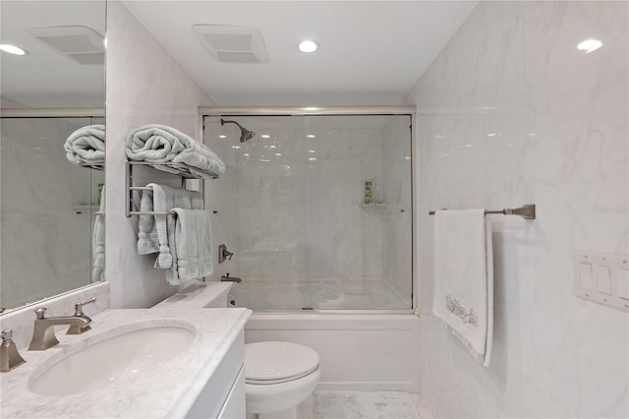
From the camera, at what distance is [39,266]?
932 millimetres

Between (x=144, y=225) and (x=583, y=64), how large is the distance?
1612mm

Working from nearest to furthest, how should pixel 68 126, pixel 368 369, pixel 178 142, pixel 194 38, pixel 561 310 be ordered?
pixel 561 310 < pixel 68 126 < pixel 178 142 < pixel 194 38 < pixel 368 369

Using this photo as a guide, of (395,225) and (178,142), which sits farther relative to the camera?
(395,225)

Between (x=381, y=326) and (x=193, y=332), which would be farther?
(x=381, y=326)

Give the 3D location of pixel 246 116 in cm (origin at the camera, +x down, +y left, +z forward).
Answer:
(-69, 51, 232)

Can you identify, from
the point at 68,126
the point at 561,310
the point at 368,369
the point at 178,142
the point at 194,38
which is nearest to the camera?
the point at 561,310

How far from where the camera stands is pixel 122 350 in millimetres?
979

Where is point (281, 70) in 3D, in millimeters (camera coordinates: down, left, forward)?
(-868, 206, 1942)

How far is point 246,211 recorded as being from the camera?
7.91 ft

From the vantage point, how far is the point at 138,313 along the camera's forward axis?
113cm

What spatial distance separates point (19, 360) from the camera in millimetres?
738

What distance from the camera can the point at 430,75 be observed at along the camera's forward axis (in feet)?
6.15

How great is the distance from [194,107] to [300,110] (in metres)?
0.74

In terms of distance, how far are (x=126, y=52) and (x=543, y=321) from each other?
1866 mm

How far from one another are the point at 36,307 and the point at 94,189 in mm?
442

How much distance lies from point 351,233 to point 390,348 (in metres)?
0.86

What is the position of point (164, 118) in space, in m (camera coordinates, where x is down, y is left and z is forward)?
(-0.49, 0.82, 1.69)

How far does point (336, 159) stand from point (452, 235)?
4.03 ft

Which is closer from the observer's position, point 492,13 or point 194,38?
point 492,13

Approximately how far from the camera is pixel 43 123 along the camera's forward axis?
0.94 meters

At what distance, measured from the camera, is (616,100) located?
0.71 m

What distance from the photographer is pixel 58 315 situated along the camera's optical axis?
96 cm
